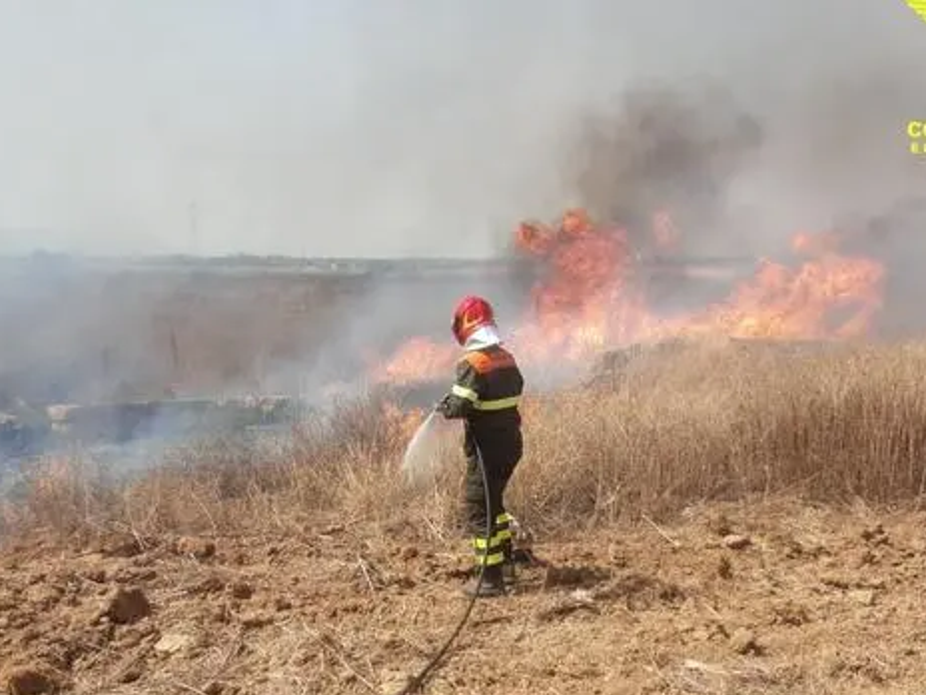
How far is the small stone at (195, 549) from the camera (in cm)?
559.0
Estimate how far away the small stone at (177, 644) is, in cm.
430.5
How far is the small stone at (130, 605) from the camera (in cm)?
457.8
